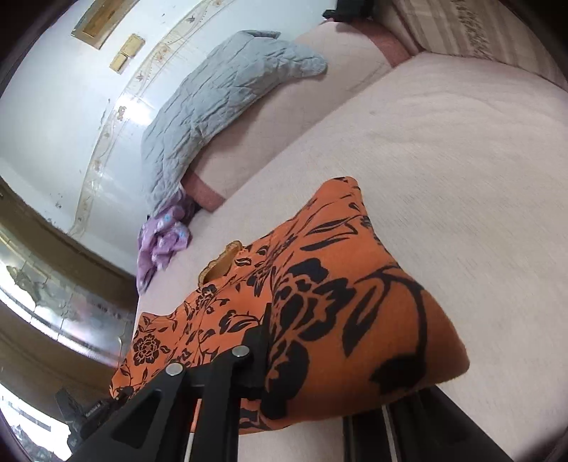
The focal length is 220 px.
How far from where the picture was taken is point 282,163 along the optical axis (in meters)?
0.47

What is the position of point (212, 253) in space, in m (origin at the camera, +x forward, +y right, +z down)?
(0.469, -0.170, 0.007)

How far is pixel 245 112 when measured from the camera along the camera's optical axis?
18.34 inches

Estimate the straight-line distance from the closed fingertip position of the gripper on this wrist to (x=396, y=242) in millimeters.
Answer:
131

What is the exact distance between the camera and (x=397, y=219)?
8.08 inches

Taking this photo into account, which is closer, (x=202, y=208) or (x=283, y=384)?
(x=283, y=384)

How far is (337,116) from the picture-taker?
41.8 cm

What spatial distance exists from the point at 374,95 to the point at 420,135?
0.742ft

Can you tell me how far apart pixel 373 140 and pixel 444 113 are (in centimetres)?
13.0

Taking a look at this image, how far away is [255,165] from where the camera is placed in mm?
560

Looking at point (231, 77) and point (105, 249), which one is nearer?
point (231, 77)

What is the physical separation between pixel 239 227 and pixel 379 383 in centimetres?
42.1

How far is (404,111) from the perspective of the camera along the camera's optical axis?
0.27 metres

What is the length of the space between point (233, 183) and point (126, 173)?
65.4 centimetres

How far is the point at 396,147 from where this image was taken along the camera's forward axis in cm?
25.0

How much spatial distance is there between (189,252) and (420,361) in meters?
0.61

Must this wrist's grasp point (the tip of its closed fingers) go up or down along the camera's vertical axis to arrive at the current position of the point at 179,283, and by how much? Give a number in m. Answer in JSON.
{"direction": "down", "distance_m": 0.050}

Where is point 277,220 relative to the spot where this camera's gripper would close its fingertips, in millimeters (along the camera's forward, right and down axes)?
(226, -18, -85)

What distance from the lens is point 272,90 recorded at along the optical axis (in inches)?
17.00

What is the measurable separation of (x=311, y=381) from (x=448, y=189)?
0.728 ft

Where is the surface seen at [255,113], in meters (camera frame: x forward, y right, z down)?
(0.470, -0.082, -0.343)

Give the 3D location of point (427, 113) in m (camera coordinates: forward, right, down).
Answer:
(0.232, 0.212, -0.208)

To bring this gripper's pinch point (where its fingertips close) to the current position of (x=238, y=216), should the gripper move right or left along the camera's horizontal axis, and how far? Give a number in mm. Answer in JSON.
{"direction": "left", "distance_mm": 112}

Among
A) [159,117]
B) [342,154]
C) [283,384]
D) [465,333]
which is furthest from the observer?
[159,117]

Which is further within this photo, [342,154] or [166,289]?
[166,289]

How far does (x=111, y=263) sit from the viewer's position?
3.321ft

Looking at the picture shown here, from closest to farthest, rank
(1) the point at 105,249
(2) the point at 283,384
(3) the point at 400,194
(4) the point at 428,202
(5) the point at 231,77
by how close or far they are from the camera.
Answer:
(2) the point at 283,384 < (4) the point at 428,202 < (3) the point at 400,194 < (5) the point at 231,77 < (1) the point at 105,249
